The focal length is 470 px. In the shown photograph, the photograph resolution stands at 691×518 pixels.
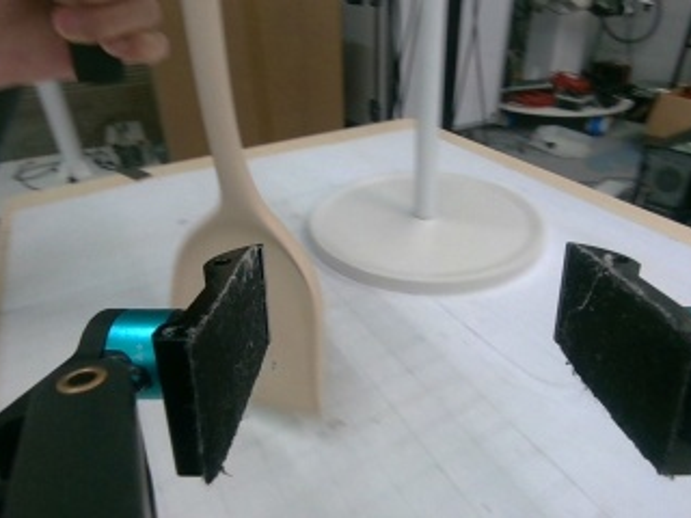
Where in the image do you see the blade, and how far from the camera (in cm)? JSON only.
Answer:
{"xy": [292, 292], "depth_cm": 21.4}

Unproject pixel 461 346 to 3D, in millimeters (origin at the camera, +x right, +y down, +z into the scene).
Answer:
(74, 55, 295)

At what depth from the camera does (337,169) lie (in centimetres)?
56.1

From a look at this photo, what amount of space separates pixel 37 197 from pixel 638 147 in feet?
9.132

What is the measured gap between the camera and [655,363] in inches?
2.76

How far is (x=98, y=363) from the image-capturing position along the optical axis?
6.5 centimetres

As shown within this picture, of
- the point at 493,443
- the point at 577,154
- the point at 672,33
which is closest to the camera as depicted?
the point at 493,443

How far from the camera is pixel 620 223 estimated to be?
0.422 meters

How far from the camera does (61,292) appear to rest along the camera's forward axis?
1.202 ft

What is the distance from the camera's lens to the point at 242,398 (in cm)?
8.5

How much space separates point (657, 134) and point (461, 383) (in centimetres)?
267.0

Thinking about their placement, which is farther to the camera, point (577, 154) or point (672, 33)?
point (672, 33)

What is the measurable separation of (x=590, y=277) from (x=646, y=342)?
0.018 m

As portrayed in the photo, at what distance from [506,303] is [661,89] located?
3129 millimetres

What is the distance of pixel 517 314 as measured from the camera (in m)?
0.318

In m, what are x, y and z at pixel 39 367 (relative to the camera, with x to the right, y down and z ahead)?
(-0.189, 0.068, 0.297)

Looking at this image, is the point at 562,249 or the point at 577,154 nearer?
the point at 562,249

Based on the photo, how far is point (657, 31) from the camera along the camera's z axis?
8.998ft
